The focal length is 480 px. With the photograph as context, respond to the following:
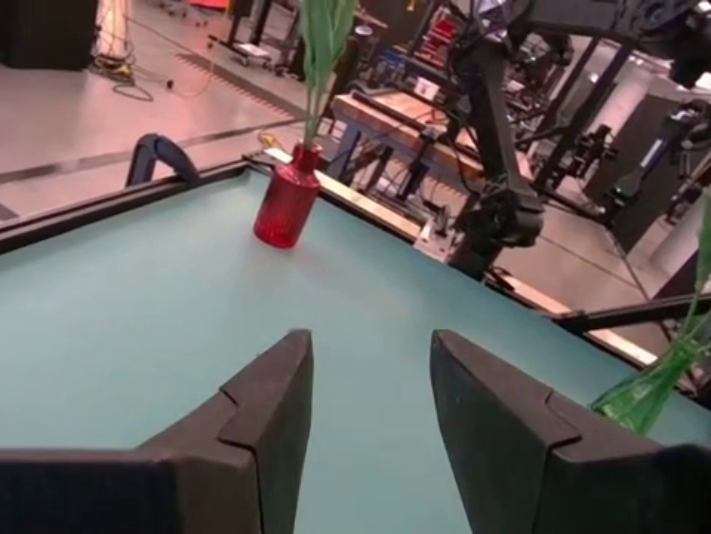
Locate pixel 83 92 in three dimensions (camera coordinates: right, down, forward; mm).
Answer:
(-1811, -1158, 3097)

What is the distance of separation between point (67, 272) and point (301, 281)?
0.234 m

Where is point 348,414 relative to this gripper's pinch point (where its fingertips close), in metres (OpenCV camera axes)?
(-0.011, 0.101, 0.285)

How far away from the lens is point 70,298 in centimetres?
36.9

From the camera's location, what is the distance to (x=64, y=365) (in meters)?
0.317

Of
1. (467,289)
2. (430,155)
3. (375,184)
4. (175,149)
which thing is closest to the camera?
(175,149)

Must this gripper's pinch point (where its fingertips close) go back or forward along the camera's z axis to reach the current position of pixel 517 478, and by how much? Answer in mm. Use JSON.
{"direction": "back", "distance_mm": 41}

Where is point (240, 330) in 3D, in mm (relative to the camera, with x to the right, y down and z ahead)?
(-103, 56, 426)

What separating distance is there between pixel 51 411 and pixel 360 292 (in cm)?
34.9

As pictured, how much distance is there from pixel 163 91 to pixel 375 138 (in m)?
2.780

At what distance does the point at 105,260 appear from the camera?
426 millimetres

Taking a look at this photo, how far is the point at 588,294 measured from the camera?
3668 mm

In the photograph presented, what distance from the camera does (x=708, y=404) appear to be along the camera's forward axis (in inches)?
25.03

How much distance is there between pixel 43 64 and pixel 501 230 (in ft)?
11.821

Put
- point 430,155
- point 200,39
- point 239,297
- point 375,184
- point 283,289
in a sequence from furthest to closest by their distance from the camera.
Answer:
point 200,39 → point 375,184 → point 430,155 → point 283,289 → point 239,297

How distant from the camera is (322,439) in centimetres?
36.2

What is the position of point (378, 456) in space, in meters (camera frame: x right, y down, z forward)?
(0.017, 0.147, 0.371)

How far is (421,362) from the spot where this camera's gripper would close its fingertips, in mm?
405

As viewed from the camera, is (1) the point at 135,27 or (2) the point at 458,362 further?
(1) the point at 135,27

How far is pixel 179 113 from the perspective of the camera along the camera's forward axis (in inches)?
138.12

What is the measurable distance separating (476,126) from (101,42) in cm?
409.1

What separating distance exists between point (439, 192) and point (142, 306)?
2.960 metres

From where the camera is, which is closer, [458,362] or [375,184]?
[458,362]

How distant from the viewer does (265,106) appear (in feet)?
15.147

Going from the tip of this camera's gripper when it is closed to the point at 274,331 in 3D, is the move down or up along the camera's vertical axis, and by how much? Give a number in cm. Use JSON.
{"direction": "down", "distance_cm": 4.0}

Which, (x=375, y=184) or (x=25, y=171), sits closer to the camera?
(x=25, y=171)

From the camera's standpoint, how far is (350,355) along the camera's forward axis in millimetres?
463
